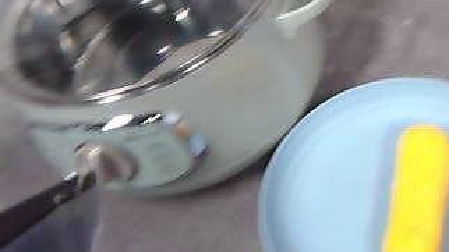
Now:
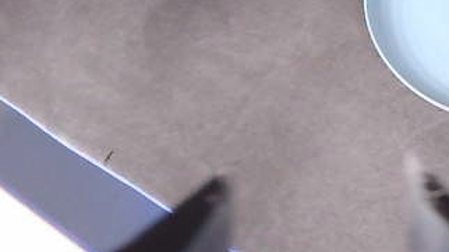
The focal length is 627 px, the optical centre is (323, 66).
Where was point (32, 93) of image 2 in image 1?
out of view
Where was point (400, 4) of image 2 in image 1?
[296, 220]
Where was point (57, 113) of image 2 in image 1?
out of view
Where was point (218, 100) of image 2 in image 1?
out of view
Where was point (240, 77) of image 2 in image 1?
out of view
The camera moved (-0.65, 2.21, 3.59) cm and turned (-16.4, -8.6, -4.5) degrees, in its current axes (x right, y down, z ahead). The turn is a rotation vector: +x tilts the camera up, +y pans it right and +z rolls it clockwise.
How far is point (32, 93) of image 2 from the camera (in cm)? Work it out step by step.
Same point in image 1: out of view, so can't triangulate
Depth by eye ≈ 50.0 cm
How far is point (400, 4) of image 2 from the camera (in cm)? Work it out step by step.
Same point in image 1: (296, 220)
Lens distortion: small
With the camera's turn undone = (296, 220) rotated by (16.4, 8.6, 4.5) degrees = (386, 39)
Disparity in y = 39 − 4 = 35 px
Pixels from centre = 39 − 66 = -27 px
Depth = (focal length × move down − pixels from centre × move ahead) ÷ disparity = (627 × 2.21 − (-27) × 3.59) ÷ 35 = (1385.67 − (-96.93)) ÷ 35 = 1482.6 ÷ 35 = 42.4 cm
